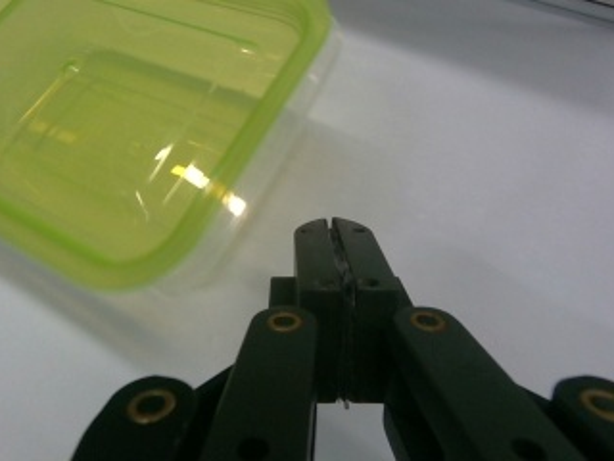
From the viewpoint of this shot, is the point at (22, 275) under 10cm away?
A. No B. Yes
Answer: A
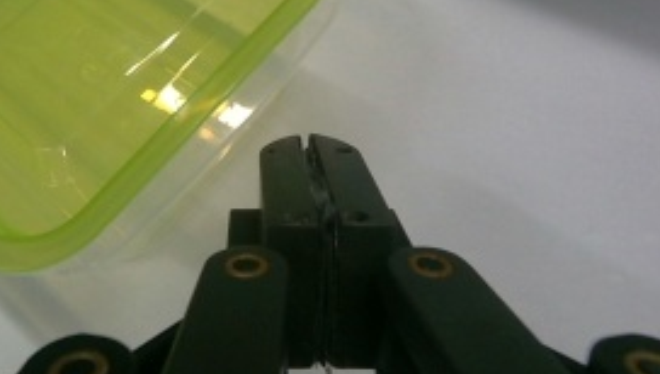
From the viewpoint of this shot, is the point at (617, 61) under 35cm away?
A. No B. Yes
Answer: B
